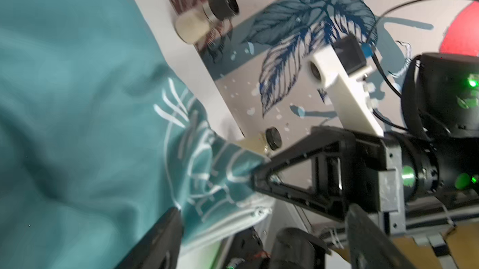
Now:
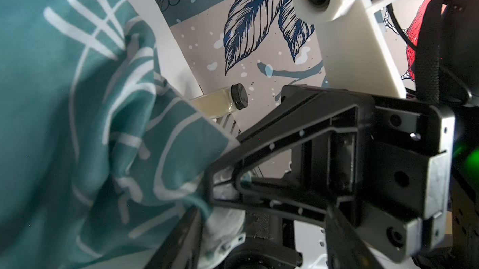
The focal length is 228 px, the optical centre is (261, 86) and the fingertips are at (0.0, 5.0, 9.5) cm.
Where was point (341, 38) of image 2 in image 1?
[335, 97]
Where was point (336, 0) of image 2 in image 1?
[323, 78]
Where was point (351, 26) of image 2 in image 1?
[339, 90]
